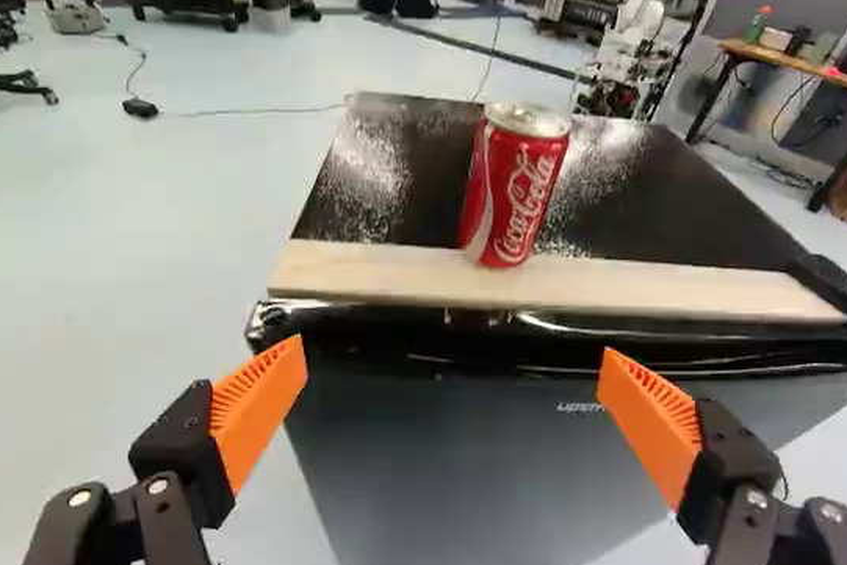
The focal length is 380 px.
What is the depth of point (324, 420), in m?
0.274
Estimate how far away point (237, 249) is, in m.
1.371
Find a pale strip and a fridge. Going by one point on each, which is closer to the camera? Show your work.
Pale strip: at (678, 287), depth ≈ 29.1 cm
Fridge: at (457, 478), depth ≈ 36.0 cm
Depths: 29.1 < 36.0
Closer: pale strip
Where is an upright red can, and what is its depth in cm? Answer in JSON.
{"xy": [515, 187], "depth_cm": 23.4}
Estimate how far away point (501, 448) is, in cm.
31.6
